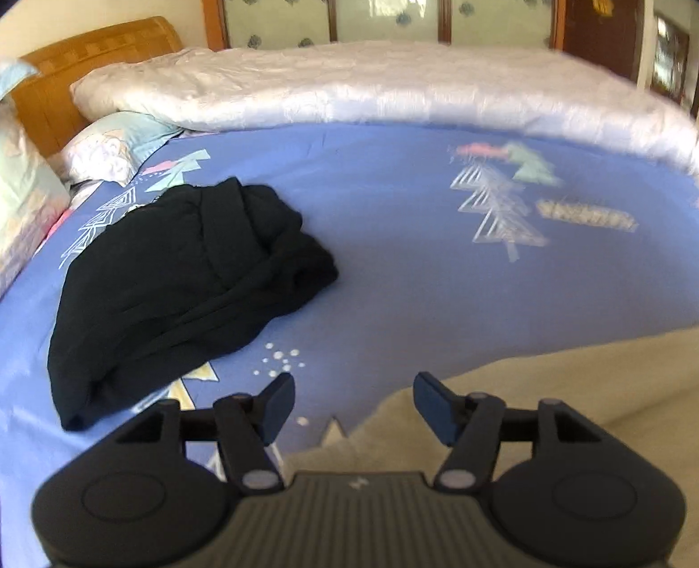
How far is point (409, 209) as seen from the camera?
1.133 feet

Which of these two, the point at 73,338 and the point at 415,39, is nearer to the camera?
the point at 73,338

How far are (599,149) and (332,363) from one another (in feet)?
2.23

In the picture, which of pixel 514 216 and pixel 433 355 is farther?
pixel 514 216

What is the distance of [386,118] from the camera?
0.55m

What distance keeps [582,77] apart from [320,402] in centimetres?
106.5

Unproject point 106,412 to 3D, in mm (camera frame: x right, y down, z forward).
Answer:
(-182, 92, 184)

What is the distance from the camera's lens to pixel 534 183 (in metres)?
0.39

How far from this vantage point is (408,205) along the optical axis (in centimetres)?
35.3

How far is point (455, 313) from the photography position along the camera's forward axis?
0.24 meters

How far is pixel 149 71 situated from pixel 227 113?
16.65 inches

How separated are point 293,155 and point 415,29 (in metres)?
1.50

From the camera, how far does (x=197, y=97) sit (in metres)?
0.60

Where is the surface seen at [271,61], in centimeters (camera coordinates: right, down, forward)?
(-24.7, -70.0, 84.9)

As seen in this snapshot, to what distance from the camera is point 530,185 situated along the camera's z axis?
38.2 cm

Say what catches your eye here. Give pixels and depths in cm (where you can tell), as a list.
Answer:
- blue patterned bed sheet (418, 245): 30.3 cm
- rolled white quilt (373, 88): 54.4 cm
- beige pants (626, 382): 17.8 cm
- wooden headboard (82, 62)

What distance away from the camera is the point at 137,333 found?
21.0 centimetres
